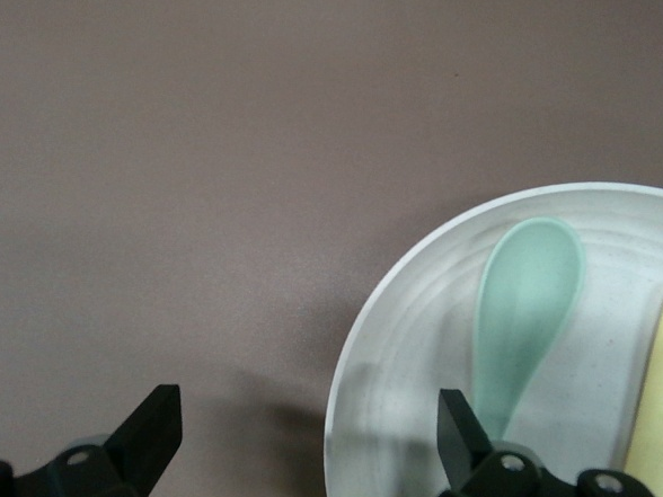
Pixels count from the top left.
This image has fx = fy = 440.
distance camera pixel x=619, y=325 Approximately 17.9cm
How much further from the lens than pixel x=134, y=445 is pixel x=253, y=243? Approximately 9.3cm
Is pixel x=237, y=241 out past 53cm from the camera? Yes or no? No
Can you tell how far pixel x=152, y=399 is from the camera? Approximately 13.9cm
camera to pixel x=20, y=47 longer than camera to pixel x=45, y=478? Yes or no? Yes
